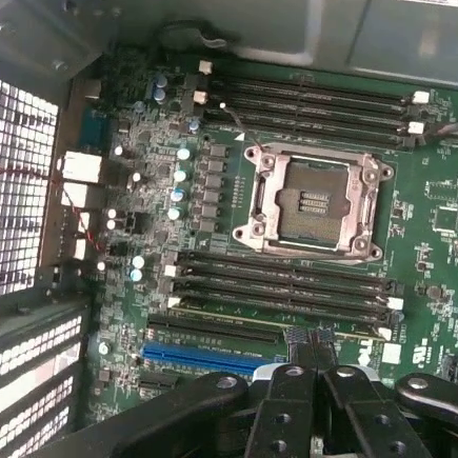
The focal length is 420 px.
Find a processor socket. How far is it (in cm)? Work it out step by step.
Pixel: (314, 194)
Edge pixels: (252, 196), (373, 210)
Span in the image = √((373 − 252)² + (210 − 196)²) = 122 px
Real span ≈ 8.3 cm
Depth = focal length × real span ÷ span in the image = 420 × 8.3 ÷ 122 = 28.6 cm
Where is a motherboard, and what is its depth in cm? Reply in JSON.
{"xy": [281, 200], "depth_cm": 28.6}
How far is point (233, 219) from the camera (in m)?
0.290
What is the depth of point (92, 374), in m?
0.291
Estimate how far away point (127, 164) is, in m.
0.292
